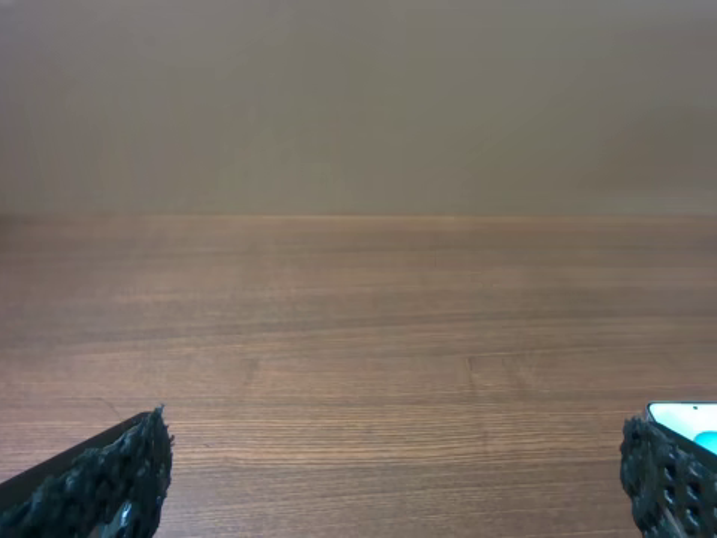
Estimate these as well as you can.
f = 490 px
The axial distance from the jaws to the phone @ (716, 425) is 0.170 meters.
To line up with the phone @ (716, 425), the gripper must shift right.
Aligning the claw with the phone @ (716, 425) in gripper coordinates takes 0.204 meters right and 0.159 meters down.
